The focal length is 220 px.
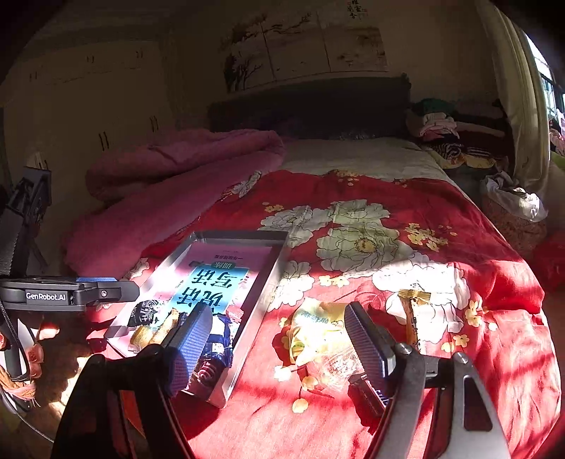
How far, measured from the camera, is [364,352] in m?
0.082

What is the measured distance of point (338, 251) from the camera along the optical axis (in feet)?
1.152

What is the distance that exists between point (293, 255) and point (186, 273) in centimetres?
20.1

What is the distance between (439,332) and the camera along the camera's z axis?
190 millimetres

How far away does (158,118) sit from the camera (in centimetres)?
206.6

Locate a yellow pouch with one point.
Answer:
(318, 321)

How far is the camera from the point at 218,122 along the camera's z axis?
2170 millimetres

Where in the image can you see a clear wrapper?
(335, 364)

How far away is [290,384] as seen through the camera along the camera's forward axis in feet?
0.629

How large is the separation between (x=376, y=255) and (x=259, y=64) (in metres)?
2.456

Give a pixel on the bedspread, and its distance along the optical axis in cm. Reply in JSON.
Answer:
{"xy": [441, 219], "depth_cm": 36.8}

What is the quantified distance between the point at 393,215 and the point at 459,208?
0.661ft

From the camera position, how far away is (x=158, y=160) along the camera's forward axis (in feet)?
2.371

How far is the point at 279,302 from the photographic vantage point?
29.1cm

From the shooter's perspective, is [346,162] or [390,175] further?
[346,162]

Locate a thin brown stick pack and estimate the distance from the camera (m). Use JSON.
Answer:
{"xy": [411, 318], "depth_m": 0.183}

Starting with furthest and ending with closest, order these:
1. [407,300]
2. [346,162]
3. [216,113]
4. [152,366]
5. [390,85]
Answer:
[216,113]
[390,85]
[346,162]
[407,300]
[152,366]

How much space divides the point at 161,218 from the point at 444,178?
97.5 centimetres

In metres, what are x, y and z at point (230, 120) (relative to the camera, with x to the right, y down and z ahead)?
(-0.557, -1.436, 2.107)

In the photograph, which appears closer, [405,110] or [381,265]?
[381,265]

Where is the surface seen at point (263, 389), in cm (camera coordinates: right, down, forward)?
(-1.7, 14.9, 19.2)
